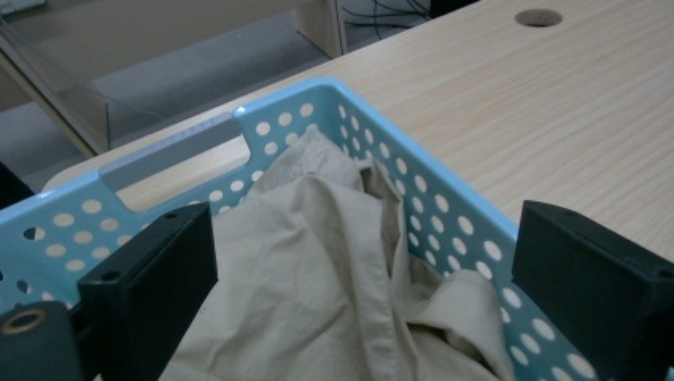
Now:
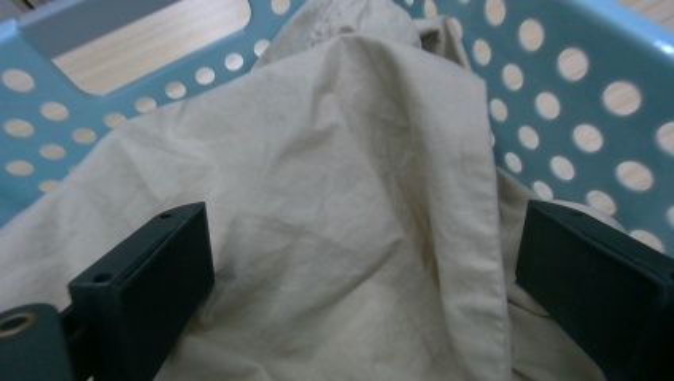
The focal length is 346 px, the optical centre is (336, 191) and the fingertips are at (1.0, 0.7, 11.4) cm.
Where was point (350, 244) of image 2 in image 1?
[313, 307]
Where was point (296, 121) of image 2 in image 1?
[279, 229]
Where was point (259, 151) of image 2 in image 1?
[256, 249]
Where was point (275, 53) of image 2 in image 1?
[267, 181]
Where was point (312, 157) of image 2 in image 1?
[290, 250]
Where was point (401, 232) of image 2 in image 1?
[346, 300]
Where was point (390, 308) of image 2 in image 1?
[338, 354]
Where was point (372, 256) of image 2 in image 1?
[327, 315]
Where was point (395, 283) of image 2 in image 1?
[342, 336]
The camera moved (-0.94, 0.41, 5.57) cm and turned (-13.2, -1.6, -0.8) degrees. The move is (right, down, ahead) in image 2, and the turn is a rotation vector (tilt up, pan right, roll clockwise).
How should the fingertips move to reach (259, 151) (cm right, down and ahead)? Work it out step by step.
Match in image 1: (256, 249)
Lens distortion: small, but the shift is too small to rely on once the turn is undone
Depth by eye ≈ 13.0 cm
Right of the camera = (x - centre x) · depth / focal length = (259 - 336) · 13.0 / 346 = -2.9 cm
Down from the camera = (y - centre y) · depth / focal length = (151 - 191) · 13.0 / 346 = -1.5 cm
Offset = (right, down, depth) - fingertips = (-2.9, -1.5, 13.0) - (1.0, 0.7, 11.4) = (-3.9, -2.2, 1.6) cm
Would closing now pinch that exact spot? no
